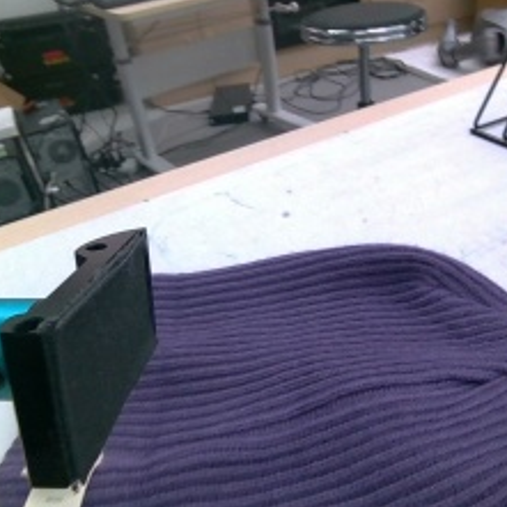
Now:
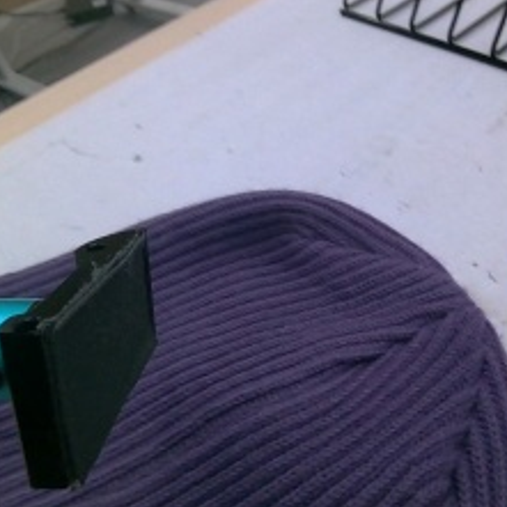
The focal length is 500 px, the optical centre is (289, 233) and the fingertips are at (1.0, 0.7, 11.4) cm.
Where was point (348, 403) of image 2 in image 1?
[459, 407]
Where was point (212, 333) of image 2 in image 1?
[344, 341]
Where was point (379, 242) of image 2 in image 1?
[494, 299]
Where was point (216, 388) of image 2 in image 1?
[347, 376]
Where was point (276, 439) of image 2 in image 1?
[396, 420]
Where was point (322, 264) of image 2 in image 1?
[442, 308]
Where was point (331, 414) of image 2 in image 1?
[444, 412]
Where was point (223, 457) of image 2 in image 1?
[351, 426]
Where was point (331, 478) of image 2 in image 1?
[442, 456]
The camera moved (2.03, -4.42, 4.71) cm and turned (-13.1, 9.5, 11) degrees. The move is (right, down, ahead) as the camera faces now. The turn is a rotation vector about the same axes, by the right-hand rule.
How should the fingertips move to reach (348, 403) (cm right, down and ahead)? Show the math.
Same point in image 1: (459, 407)
Lens distortion: small
With the camera's turn undone = (459, 407) rotated by (13.1, -9.5, -11) degrees = (382, 258)
Parallax in y = 258 - 403 = -145 px
Pixels from centre = 258 - 233 = 25 px
Depth = (focal length * move down - pixels from centre * move ahead) / parallax = (500 * (-4.42) - 25 * 4.71) / (-145) = (-2210 - 117.75) / (-145) = -2327.75 / (-145) = 16.1 cm
Right of the camera = (x - centre x) * depth / focal length = (348 - 289) * 16.1 / 500 = 1.9 cm
Down from the camera = (y - centre y) * depth / focal length = (403 - 233) * 16.1 / 500 = 5.5 cm
Offset = (right, down, depth) - fingertips = (1.9, 5.5, 16.1) - (1.0, 0.7, 11.4) = (0.9, 4.8, 4.7) cm
Between the fingers? no
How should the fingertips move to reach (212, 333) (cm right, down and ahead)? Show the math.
Same point in image 1: (344, 341)
Lens distortion: small
With the camera's turn undone = (344, 341) rotated by (13.1, -9.5, -11) degrees = (269, 221)
Parallax in y = 221 - 333 = -112 px
Pixels from centre = 221 - 233 = -12 px
Depth = (focal length * move down - pixels from centre * move ahead) / parallax = (500 * (-4.42) - (-12) * 4.71) / (-112) = (-2210 - (-56.52)) / (-112) = -2153.48 / (-112) = 19.2 cm
Right of the camera = (x - centre x) * depth / focal length = (212 - 289) * 19.2 / 500 = -3.0 cm
Down from the camera = (y - centre y) * depth / focal length = (333 - 233) * 19.2 / 500 = 3.8 cm
Offset = (right, down, depth) - fingertips = (-3.0, 3.8, 19.2) - (1.0, 0.7, 11.4) = (-4.0, 3.1, 7.8) cm
Between the fingers? no
